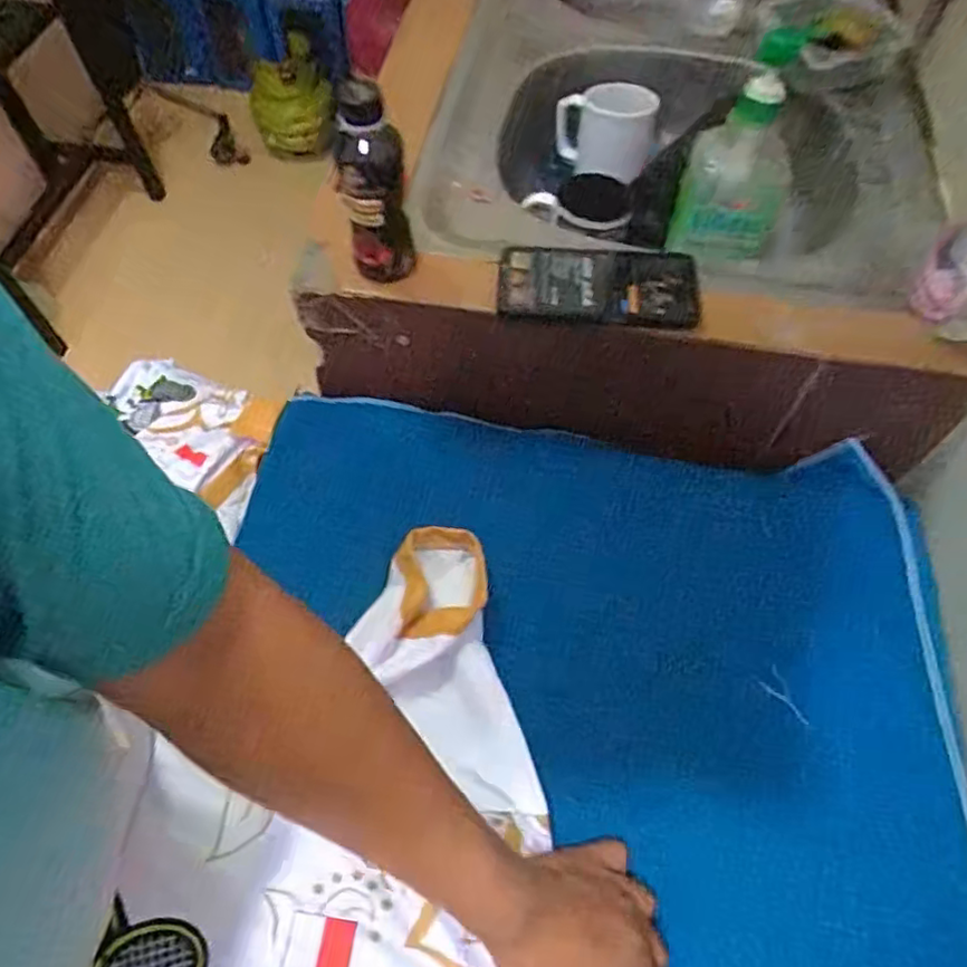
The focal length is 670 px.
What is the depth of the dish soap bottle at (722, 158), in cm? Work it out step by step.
Endpoints: (769, 69), (721, 260)
Actual span ≈ 18.4 cm
Span in pixels = √((769 − 721)² + (260 − 69)²) = 197 px
Depth = focal length × actual span / span in pixels = 670 × 18.4 / 197 = 62.6 cm
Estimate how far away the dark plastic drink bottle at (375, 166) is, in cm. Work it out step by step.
Endpoints: (359, 75), (383, 284)
Actual span ≈ 15.9 cm
Span in pixels = √((383 − 359)² + (284 − 75)²) = 210 px
Depth = focal length × actual span / span in pixels = 670 × 15.9 / 210 = 50.7 cm
